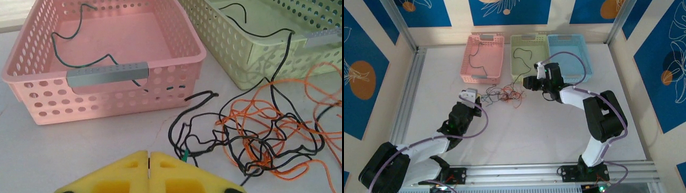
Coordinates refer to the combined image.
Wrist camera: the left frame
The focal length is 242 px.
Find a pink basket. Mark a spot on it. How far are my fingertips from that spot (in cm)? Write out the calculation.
Where the fingertips would meet: pixel (150, 164), depth ≈ 9.4 cm
Pink basket: pixel (41, 103), depth ≈ 25.7 cm
Forward = object depth − fingertip depth = 25.7 − 9.4 = 16.3 cm
Right of the fingertips ≈ -11.4 cm
Down from the fingertips ≈ -0.5 cm
Total distance = √(forward² + right² + down²) = √(16.3² + (-11.4)² + (-0.5)²) = 19.9 cm
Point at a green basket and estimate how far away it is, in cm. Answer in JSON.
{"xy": [219, 45], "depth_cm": 34.9}
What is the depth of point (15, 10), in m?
0.484
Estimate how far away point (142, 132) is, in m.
0.277
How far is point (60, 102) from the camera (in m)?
0.262
